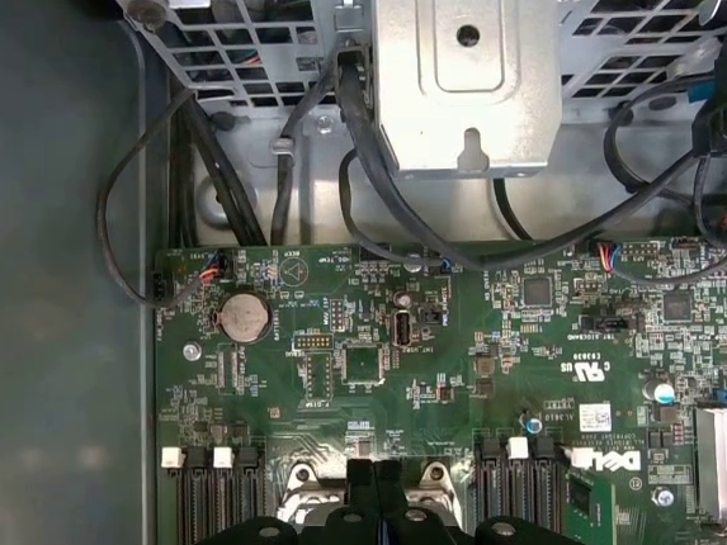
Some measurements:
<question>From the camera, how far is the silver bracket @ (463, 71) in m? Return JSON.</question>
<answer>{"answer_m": 0.134}</answer>
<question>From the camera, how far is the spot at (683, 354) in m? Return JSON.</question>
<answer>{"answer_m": 0.212}</answer>
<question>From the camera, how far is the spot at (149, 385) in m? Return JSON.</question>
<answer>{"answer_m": 0.207}</answer>
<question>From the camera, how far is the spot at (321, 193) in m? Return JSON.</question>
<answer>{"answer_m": 0.230}</answer>
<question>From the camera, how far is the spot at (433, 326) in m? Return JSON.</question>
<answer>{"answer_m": 0.212}</answer>
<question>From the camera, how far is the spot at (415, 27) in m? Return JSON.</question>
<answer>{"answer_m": 0.135}</answer>
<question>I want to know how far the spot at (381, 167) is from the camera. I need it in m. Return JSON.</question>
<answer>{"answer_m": 0.147}</answer>
